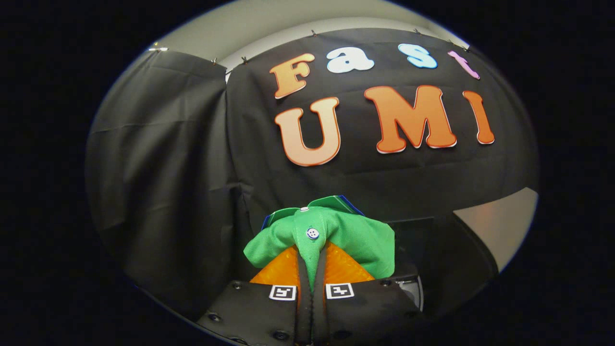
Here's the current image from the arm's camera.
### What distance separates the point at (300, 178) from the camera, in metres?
It's about 0.782 m away.

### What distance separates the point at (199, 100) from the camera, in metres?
It's about 0.643 m away.

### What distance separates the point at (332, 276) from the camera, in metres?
It's about 0.086 m away.

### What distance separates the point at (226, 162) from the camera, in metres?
It's about 0.782 m away.

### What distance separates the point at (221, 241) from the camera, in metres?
It's about 0.677 m away.

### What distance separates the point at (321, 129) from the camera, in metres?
It's about 0.686 m away.

